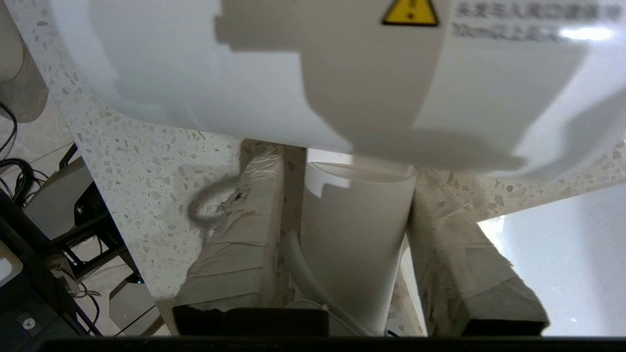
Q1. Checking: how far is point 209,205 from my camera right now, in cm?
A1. 16.5cm.

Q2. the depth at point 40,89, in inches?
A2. 41.6in.

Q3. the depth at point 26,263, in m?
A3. 0.376m.

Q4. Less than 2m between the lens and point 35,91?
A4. Yes.

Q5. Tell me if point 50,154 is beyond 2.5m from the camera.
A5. No.

